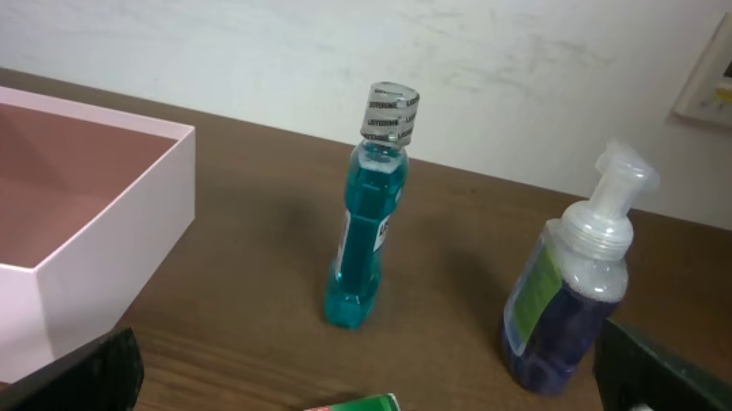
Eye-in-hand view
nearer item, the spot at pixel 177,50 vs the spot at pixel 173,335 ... spot at pixel 173,335
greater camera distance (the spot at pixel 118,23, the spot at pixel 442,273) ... spot at pixel 118,23
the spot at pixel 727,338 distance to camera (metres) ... 0.414
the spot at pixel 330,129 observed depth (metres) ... 0.621
